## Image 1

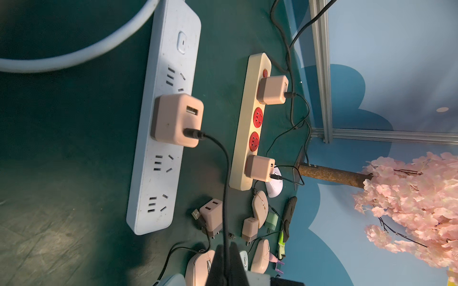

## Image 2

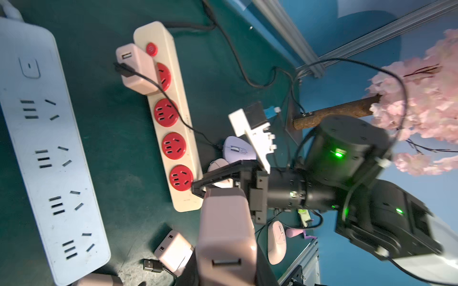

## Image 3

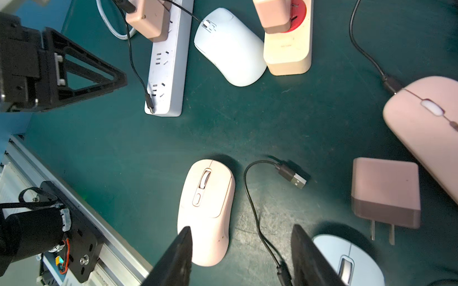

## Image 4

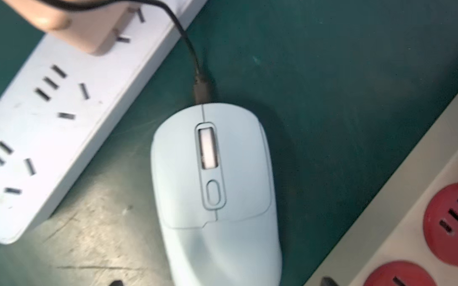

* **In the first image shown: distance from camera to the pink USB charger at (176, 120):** 13.0 centimeters
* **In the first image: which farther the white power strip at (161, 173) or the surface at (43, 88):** The white power strip at (161, 173)
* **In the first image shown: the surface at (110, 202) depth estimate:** 16.1 centimeters
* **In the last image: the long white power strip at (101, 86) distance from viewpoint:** 13.1 centimeters
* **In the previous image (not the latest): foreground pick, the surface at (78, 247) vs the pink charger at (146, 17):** The pink charger at (146, 17)
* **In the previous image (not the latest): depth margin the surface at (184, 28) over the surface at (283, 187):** 6.5 centimeters
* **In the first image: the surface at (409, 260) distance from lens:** 57.8 centimeters
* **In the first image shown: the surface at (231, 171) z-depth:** 31.3 centimeters
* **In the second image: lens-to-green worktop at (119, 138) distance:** 20.9 centimeters
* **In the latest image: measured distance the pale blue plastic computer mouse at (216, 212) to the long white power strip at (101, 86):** 7.8 centimeters
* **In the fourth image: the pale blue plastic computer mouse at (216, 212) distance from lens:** 13.3 centimeters
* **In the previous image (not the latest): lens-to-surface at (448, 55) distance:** 15.4 centimeters
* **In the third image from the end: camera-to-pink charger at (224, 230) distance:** 7.6 centimeters
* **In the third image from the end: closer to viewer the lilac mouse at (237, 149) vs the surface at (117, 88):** The surface at (117, 88)
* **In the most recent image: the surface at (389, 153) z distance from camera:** 16.5 centimeters
